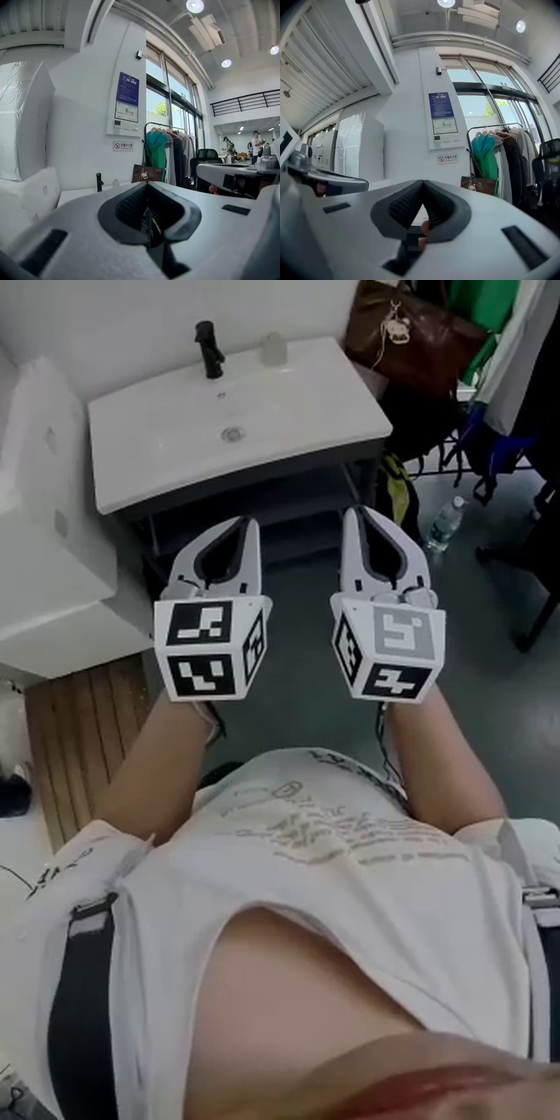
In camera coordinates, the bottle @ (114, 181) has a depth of 784 millimeters.
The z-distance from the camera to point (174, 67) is 2812 millimeters.
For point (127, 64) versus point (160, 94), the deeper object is point (160, 94).
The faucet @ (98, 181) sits 681 millimeters from the camera.
